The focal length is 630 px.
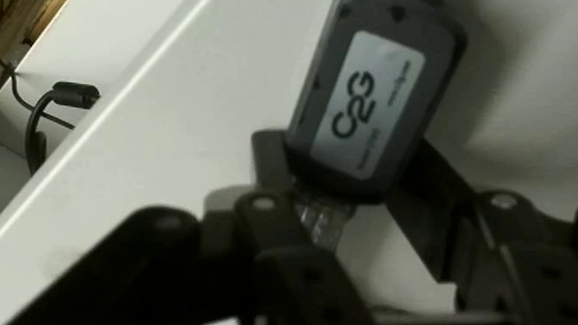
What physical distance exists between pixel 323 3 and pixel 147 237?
0.244 ft

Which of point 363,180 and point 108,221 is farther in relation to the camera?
point 108,221

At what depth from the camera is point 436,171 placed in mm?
157

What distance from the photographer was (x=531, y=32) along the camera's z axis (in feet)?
0.535

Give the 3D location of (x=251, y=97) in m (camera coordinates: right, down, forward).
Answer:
(-0.010, -0.017, 0.167)

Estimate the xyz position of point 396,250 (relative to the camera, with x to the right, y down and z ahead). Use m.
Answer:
(0.019, 0.016, 0.116)

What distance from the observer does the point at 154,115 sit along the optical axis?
16.9 centimetres

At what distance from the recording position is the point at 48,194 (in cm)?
18.2

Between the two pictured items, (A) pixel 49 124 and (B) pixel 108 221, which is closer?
(B) pixel 108 221

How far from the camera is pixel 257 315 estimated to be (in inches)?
4.63

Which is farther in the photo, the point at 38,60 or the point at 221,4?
the point at 38,60

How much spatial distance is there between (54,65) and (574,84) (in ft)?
1.534

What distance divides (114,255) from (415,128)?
78 millimetres

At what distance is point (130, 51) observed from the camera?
536 mm

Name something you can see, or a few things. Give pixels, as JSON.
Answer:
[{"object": "grey cable", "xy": [369, 88]}]

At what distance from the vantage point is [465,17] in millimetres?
159

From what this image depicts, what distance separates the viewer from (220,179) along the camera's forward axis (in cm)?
18.2

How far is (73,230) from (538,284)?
0.139 meters
